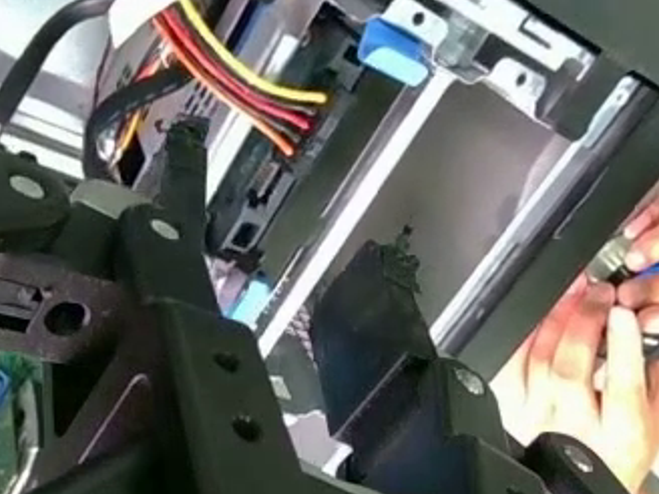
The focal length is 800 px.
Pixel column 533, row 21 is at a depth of 19.3 centimetres.
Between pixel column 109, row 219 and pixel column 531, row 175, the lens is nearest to pixel column 109, row 219.
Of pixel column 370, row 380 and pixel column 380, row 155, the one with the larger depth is pixel column 380, row 155.
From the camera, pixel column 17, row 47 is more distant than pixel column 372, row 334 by 17.7 centimetres.
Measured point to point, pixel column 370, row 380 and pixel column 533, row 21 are 10.5 centimetres apart.
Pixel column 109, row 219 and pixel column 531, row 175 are 17.0 centimetres apart.
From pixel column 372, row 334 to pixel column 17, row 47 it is 24.1 centimetres.
